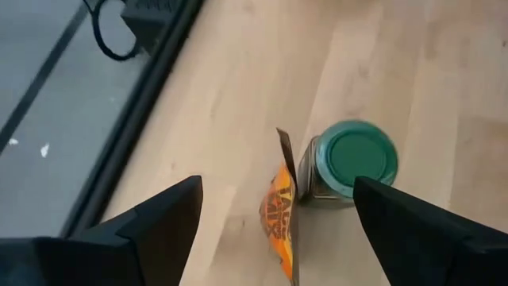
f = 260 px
Find: distance between gripper tips and the green-lidded jar. In centimetres, please. Number only. Answer: 5
